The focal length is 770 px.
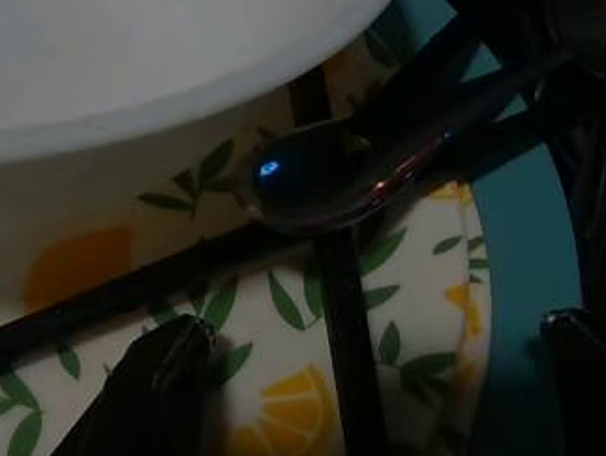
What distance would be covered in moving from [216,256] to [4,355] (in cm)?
3.3

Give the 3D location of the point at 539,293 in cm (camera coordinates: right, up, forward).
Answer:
(3.9, -1.1, 12.4)

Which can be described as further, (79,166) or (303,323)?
(303,323)

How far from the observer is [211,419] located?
0.107 metres

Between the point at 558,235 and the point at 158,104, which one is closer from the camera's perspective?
the point at 158,104

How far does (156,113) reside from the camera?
0.228 ft

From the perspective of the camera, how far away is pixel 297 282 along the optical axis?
12.0cm

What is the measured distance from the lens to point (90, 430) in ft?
0.274

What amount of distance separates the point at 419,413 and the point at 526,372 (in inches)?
0.69

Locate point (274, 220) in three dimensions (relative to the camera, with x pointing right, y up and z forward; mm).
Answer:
(-4, 1, 115)

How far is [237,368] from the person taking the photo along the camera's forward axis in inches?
4.42

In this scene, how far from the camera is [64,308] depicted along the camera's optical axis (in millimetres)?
111

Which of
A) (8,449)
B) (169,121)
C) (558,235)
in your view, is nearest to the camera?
(169,121)

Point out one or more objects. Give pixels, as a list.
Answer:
- spoon (346, 166)

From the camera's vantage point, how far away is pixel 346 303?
11.8 cm

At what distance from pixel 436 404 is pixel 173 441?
40mm

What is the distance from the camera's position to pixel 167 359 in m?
0.096
